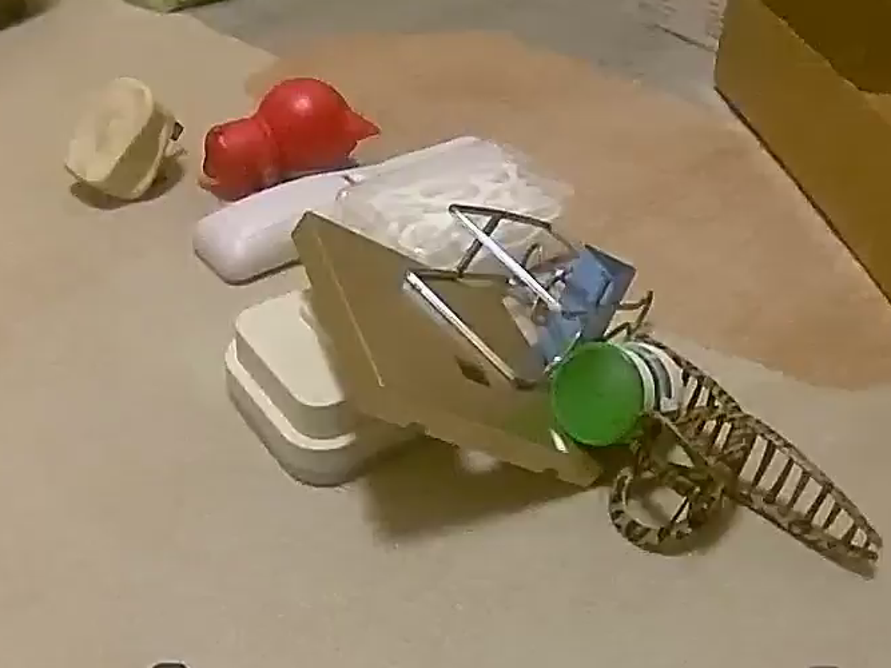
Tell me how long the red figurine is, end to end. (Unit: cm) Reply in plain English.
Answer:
I'd guess 6.5 cm.
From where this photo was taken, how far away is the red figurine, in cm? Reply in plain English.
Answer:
About 39.2 cm.
